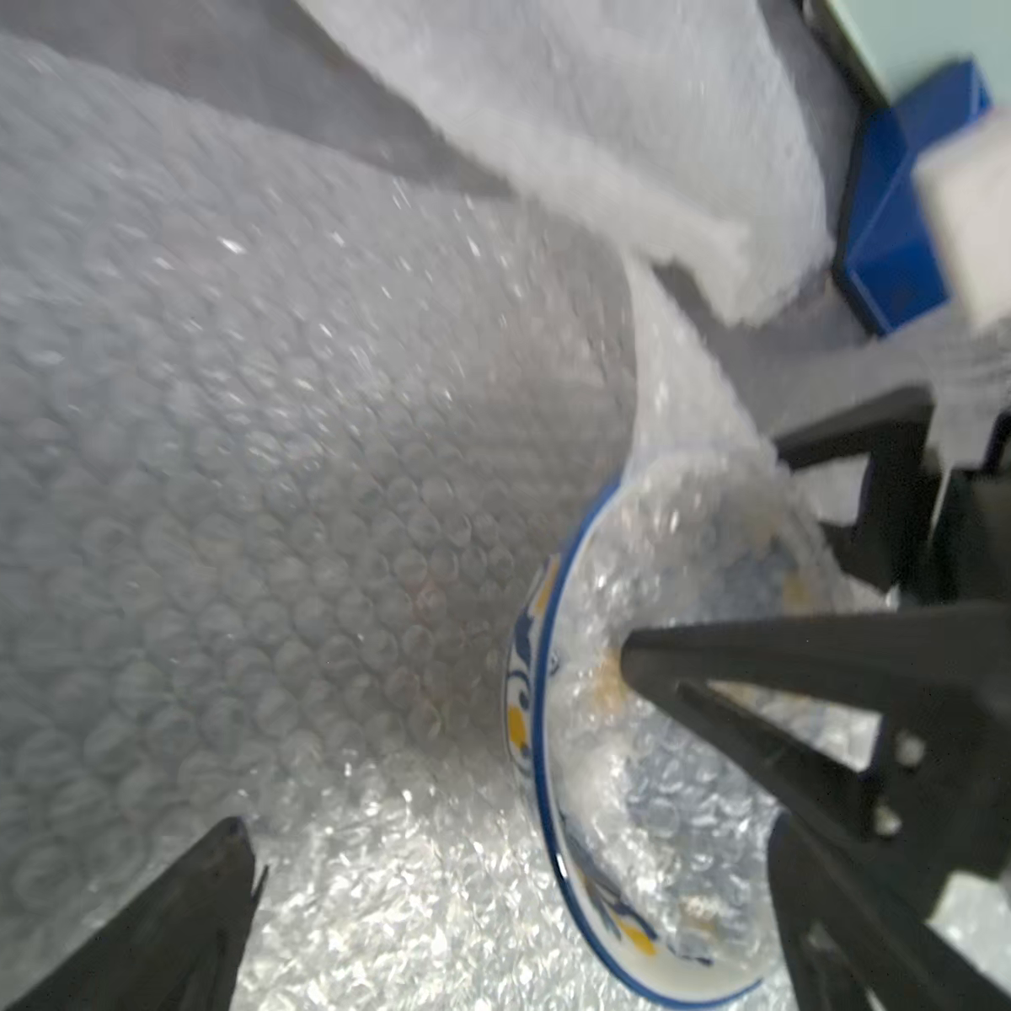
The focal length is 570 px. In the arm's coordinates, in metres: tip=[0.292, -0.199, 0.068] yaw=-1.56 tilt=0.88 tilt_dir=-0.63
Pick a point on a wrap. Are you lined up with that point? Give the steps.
Wrap: at (54, 525)
Going straight down, the gripper lands at: (389, 772)
Gap right in the picture ≈ -0.068 m
Gap up in the picture ≈ 0.049 m
Picture right, in the arm's axes = (cos(yaw), sin(yaw)) = (cos(-1.56), sin(-1.56)) = (0.011, -1.000)
Picture up, in the arm's axes = (-sin(yaw), cos(yaw)) = (1.000, 0.011)
Move = gap right × picture right + gap up × picture up = -0.068 × (0.011, -1.000) + 0.049 × (1.000, 0.011) = (0.048, 0.069) m
Goal = tip + move = (0.292, -0.199) + (0.048, 0.069) = (0.340, -0.130) m
Distance to move = √(0.048² + 0.069²) = 0.084 m
Lined up (within 0.02 m)? 0.084 ≥ 0.02, so no
